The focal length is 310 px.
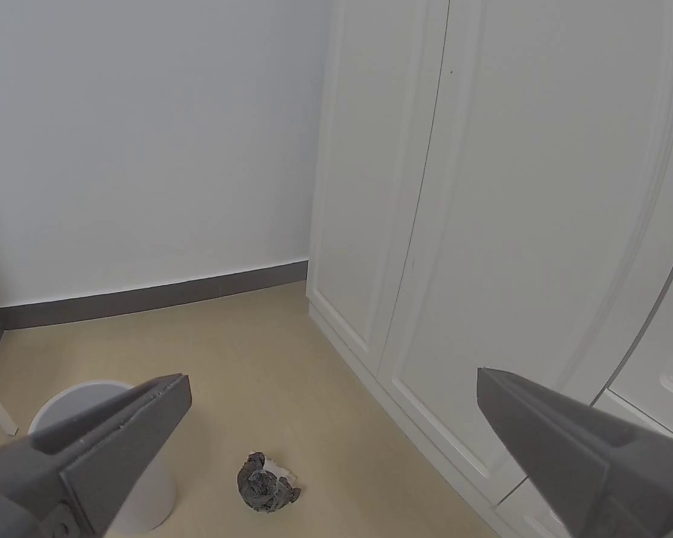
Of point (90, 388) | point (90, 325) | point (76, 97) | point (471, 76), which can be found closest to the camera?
point (471, 76)

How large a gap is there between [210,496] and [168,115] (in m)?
0.939

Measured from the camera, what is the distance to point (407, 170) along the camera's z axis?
555mm

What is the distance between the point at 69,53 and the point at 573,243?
1.117 meters

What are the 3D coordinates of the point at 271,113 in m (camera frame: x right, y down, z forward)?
(-0.207, -0.485, 0.886)

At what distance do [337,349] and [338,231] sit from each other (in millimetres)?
383

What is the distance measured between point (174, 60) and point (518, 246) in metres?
0.916

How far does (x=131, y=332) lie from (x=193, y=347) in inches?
8.90

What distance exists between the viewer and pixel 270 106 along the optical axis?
873 mm

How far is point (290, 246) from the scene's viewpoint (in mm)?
1186

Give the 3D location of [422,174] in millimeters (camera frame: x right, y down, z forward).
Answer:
(155, -166, 526)

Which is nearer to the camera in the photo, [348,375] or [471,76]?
[471,76]

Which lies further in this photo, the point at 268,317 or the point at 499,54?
the point at 268,317

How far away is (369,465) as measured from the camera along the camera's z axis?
66.0 centimetres

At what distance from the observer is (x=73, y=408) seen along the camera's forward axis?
432mm

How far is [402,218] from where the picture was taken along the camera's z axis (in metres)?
0.594

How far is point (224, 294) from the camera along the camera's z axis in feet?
3.712

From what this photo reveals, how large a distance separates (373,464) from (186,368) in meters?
0.542

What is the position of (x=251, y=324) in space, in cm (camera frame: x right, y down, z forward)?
(-28.4, 19.0, 103.3)

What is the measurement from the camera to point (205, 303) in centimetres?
108.5

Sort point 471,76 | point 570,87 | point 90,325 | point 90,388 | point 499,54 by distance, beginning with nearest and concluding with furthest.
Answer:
point 570,87 → point 499,54 → point 471,76 → point 90,388 → point 90,325

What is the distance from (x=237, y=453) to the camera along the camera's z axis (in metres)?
0.640

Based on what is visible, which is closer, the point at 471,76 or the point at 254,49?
the point at 471,76
